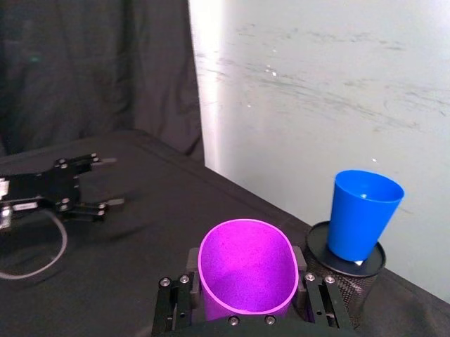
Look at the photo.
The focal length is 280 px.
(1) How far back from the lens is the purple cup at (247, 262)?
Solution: 0.173 m
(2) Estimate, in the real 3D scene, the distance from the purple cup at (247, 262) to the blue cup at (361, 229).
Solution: 0.146 m
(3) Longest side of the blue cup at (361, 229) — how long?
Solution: 0.095 m
